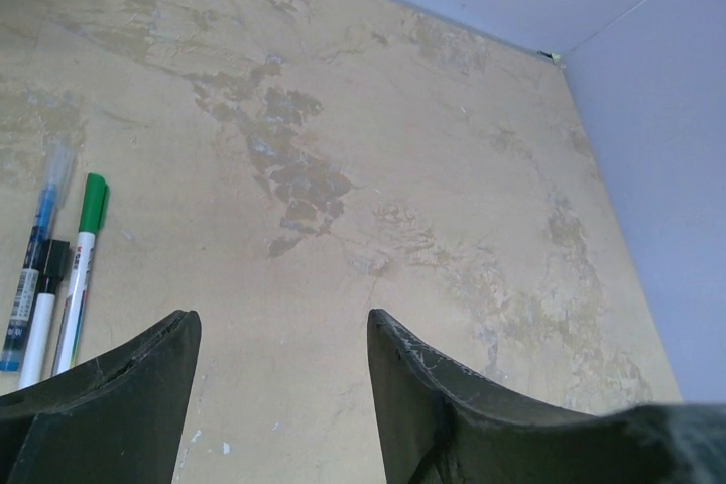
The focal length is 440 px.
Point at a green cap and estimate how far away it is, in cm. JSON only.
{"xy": [95, 204], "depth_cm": 28.2}
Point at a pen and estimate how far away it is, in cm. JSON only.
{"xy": [58, 166], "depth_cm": 27.9}
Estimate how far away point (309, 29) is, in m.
0.45
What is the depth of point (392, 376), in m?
0.11
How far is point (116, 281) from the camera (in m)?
0.28
